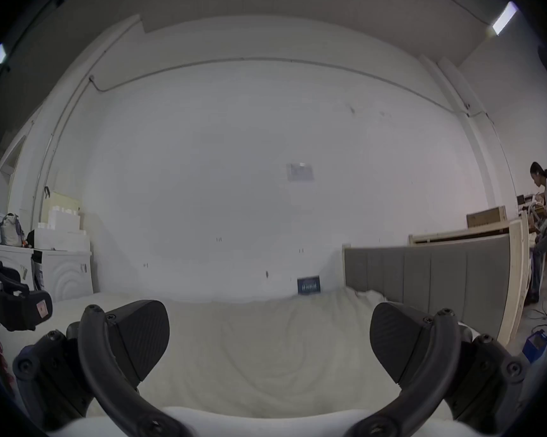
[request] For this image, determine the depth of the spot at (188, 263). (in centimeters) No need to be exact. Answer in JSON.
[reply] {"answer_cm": 123}
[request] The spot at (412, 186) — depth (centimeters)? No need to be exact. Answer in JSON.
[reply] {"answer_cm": 160}
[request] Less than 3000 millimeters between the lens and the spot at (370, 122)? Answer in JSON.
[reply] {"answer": true}
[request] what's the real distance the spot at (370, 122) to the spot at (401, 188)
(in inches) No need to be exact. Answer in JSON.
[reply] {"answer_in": 32}
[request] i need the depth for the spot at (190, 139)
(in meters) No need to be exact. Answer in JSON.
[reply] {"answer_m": 1.39}
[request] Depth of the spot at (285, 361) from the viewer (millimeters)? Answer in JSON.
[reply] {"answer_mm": 447}
